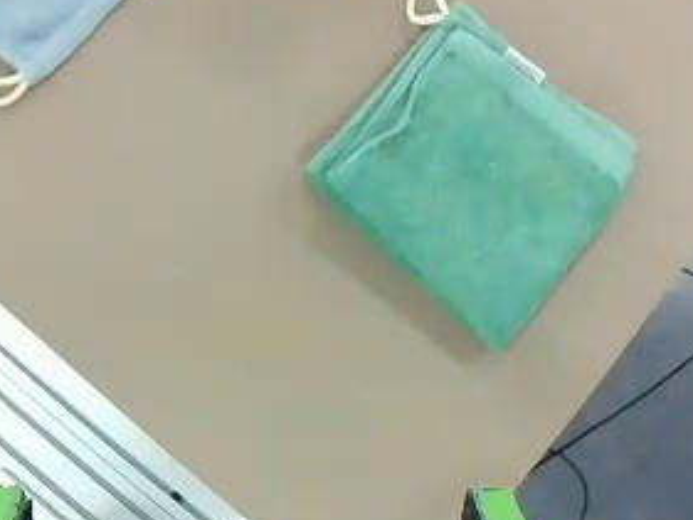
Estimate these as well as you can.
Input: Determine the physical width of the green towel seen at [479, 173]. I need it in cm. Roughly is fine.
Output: 18 cm
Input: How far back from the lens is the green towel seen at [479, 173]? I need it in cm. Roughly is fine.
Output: 59 cm
